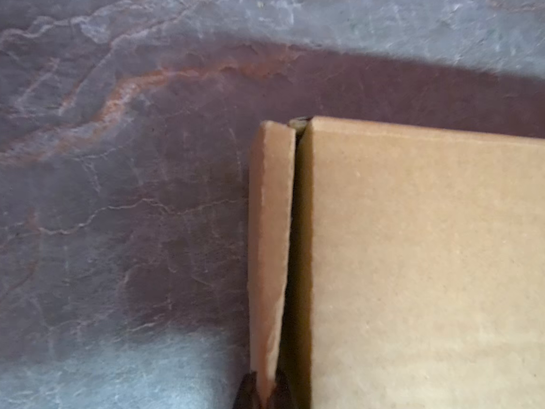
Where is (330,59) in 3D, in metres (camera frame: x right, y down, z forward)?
(0.028, -0.065, 0.156)

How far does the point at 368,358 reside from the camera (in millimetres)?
96

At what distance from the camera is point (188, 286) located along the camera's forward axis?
5.18 inches

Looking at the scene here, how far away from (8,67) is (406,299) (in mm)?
158

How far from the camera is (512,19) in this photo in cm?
19.5

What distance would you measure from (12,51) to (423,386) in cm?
17.8

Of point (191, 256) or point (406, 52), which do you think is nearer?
point (191, 256)

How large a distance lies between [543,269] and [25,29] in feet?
0.680

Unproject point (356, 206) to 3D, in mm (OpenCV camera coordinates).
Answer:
(26, 1, 98)

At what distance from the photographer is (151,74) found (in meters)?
0.129

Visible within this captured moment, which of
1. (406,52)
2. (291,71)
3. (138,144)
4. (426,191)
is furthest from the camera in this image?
(406,52)

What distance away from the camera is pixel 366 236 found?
0.099m

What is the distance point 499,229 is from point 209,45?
0.429 feet

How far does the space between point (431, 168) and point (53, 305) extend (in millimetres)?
142

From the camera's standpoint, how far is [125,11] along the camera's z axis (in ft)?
0.417

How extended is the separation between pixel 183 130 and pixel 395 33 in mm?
119

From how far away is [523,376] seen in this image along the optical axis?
0.371 feet

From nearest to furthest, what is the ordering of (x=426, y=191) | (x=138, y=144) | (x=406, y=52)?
(x=426, y=191) < (x=138, y=144) < (x=406, y=52)

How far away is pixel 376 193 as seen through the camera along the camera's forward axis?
0.330ft

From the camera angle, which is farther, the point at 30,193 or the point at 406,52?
the point at 406,52

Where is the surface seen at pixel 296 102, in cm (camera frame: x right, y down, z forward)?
(1.1, -4.4, 14.9)

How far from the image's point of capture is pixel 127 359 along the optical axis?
12.3cm

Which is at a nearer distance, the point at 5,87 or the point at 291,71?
the point at 5,87
